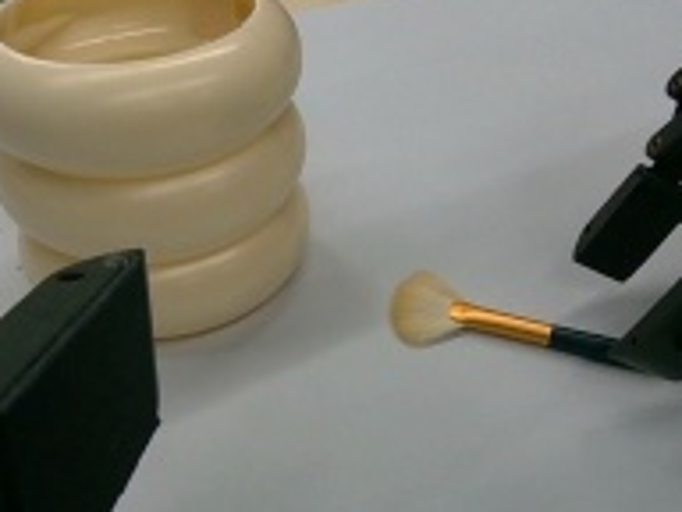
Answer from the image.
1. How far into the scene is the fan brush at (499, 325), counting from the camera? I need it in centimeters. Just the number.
26.4
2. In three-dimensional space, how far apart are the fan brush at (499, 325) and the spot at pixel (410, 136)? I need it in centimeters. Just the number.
14.1
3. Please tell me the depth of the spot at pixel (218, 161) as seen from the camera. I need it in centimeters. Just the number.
23.1
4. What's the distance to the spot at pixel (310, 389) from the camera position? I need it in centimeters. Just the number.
25.0
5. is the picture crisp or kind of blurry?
it's a bit soft and blurry, without much fine detail.
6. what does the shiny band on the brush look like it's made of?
it looks like gold or copper coloured metal.
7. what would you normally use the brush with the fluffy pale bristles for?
it looks like a makeup brush, normally used for putting on or dusting off powder.
